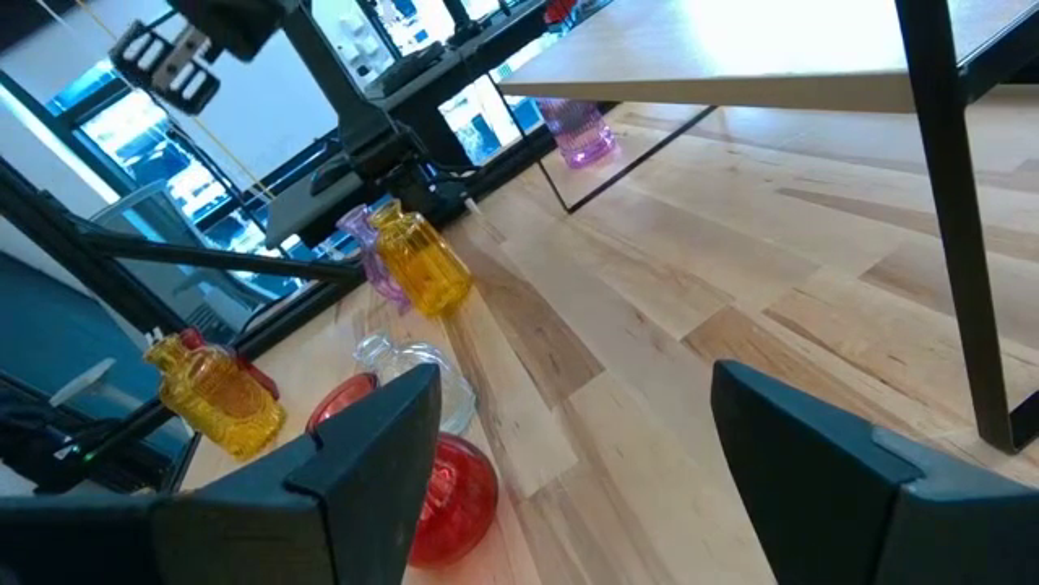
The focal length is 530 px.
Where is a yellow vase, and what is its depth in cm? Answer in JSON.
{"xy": [427, 268], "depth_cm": 50.5}
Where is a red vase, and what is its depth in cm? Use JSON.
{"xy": [460, 504], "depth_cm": 26.6}
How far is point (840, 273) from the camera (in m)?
0.292
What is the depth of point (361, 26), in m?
2.920
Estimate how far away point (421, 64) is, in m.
1.095
